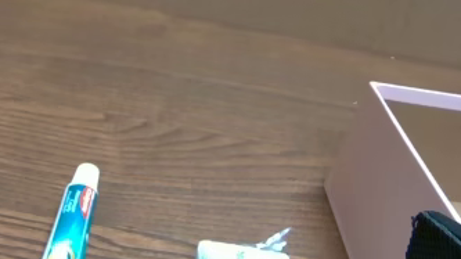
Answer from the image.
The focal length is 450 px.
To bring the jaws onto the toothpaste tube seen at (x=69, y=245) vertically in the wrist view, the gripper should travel 5.3 inches down.
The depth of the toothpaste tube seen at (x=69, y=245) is 10.2 inches.
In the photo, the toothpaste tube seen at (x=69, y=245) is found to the left of the gripper.
